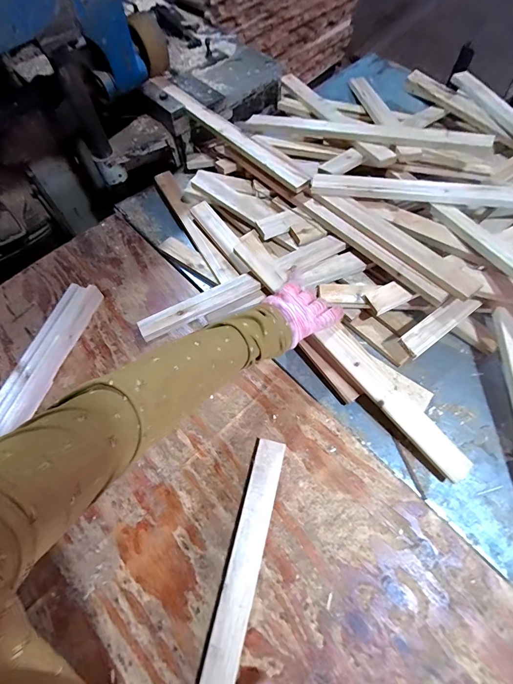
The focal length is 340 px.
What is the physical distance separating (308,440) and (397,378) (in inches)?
7.16

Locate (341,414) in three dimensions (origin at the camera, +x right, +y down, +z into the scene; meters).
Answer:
(0.138, 0.117, 0.547)

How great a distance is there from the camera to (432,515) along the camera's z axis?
46.5cm

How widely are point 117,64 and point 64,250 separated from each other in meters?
0.367

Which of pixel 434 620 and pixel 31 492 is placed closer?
pixel 31 492

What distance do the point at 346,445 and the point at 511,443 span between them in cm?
25.5

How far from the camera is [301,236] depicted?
0.631 metres

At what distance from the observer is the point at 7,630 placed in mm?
187

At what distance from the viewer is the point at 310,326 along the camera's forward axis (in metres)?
0.511

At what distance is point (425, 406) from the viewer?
53.6 centimetres

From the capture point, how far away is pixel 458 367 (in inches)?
22.78

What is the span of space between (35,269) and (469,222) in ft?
2.708

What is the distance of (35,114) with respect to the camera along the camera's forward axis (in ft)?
2.445

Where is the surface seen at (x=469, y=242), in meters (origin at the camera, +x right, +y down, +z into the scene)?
(0.354, -0.165, 0.558)

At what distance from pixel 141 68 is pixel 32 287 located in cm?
49.5

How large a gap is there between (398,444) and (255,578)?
0.283m

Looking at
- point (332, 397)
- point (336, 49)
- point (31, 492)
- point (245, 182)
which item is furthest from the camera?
point (336, 49)

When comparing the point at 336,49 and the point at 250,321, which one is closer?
the point at 250,321

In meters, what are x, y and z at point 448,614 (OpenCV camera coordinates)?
(0.238, 0.339, 0.417)

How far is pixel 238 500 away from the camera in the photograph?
0.485 metres

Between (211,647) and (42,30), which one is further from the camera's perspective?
(42,30)

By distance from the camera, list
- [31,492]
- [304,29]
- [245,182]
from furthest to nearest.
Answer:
1. [304,29]
2. [245,182]
3. [31,492]

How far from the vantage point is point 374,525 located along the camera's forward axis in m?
0.463
